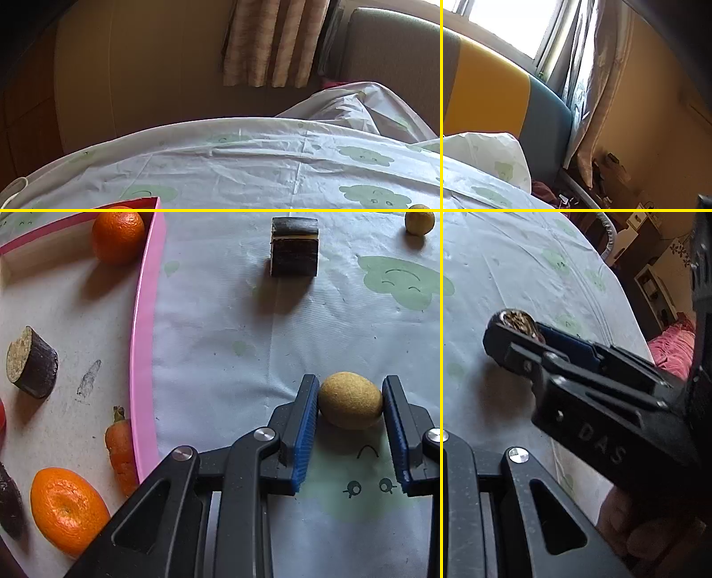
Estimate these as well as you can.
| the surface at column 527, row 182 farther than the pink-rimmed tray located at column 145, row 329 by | 0.38 meters. |
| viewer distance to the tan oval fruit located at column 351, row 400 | 0.11 meters. |
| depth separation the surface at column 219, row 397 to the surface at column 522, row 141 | 0.73 meters. |
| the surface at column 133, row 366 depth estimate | 0.08 meters. |
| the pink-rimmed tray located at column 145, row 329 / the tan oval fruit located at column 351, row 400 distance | 0.10 meters. |
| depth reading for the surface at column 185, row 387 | 0.11 meters. |
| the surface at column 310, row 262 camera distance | 0.14 meters. |
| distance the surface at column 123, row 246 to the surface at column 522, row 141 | 1.33 meters. |
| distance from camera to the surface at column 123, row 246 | 0.12 meters. |
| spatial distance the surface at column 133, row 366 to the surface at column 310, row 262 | 0.10 meters. |
